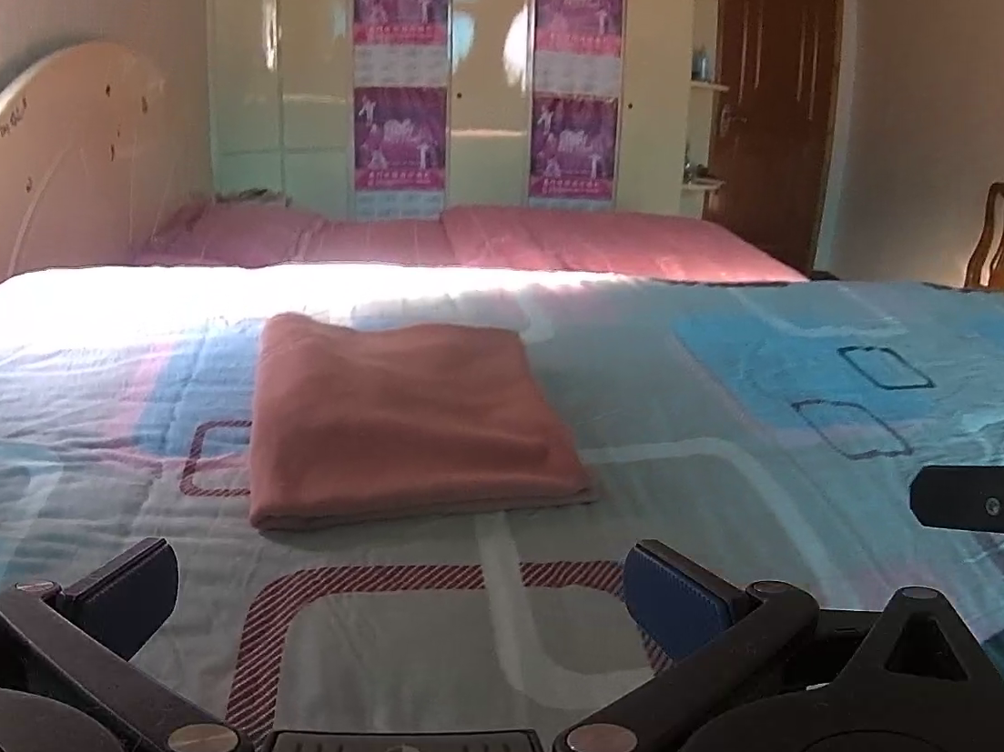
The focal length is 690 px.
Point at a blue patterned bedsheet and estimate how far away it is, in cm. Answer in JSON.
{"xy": [72, 415], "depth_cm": 57.8}
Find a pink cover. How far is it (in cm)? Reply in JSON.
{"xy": [491, 238], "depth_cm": 194.8}
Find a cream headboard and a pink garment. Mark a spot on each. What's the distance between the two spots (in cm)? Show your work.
Cream headboard: at (66, 173), depth ≈ 131.9 cm
Pink garment: at (426, 419), depth ≈ 57.6 cm
Offset in the image plane ≈ 90.0 cm
Depth offset = 131.9 − 57.6 = 74.3 cm
Total distance = √(offset in the image plane² + depth offset²) = √(90.0² + 74.3²) = 116.7 cm
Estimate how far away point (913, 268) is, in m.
2.762
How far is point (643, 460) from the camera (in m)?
0.544
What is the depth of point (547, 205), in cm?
291.3
